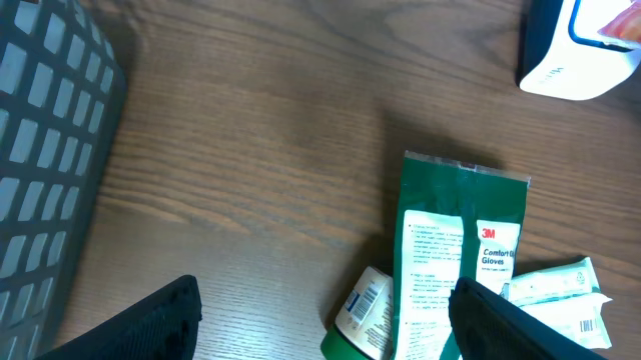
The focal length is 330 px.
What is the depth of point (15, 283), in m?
0.212
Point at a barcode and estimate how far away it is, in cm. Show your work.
Location: (366, 301)
Edges: (355, 319), (373, 289)
Span in the image = sqrt((373 - 355)^2 + (319 - 289)^2) = 35 px
True span: about 2.7 cm
Distance from the camera = focal length * true span / span in the image = 330 * 2.7 / 35 = 25.5 cm
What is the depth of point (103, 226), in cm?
30.4
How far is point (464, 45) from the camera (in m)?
0.358
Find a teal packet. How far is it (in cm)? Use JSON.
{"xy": [462, 199], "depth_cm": 26.2}
